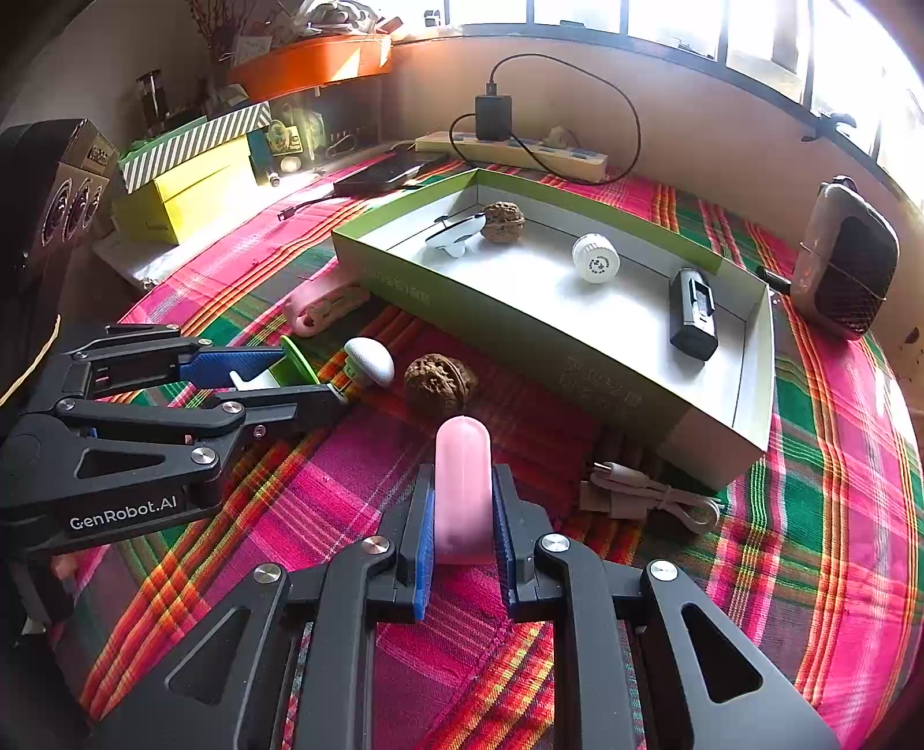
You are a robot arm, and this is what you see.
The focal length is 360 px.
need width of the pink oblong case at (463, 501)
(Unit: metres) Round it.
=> about 0.02 m
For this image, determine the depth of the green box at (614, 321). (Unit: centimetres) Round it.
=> about 18 cm
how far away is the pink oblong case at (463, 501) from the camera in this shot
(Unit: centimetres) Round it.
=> about 11 cm
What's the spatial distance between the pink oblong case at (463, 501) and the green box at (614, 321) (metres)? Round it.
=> about 0.14 m
